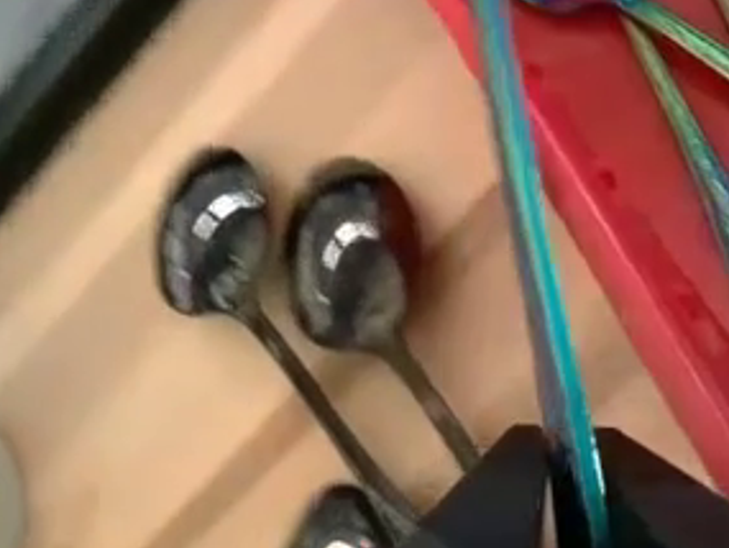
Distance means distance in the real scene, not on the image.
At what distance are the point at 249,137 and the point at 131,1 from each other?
72 millimetres

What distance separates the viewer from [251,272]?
243 mm

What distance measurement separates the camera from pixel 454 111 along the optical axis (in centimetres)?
23.2

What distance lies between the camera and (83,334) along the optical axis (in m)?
0.28

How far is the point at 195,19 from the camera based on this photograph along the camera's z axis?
29.6 centimetres

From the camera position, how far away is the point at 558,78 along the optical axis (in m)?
0.21

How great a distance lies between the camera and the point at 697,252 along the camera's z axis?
0.18 meters

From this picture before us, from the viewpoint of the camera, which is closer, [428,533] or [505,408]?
[428,533]

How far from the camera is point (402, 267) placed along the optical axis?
0.716 ft

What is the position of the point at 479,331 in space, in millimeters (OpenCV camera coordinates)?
(30, 15, 210)

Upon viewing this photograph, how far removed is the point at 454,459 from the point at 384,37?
128 mm

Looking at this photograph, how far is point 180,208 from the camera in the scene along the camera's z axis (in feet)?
0.86

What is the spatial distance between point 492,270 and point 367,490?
65 mm

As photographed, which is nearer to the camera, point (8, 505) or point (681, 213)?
point (681, 213)

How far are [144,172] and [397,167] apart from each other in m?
0.10

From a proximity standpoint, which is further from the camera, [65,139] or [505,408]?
[65,139]

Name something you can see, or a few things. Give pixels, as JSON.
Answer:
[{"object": "thin iridescent fork", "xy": [510, 160]}]

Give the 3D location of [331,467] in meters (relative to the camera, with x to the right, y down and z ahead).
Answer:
(-0.008, 0.052, 0.222)
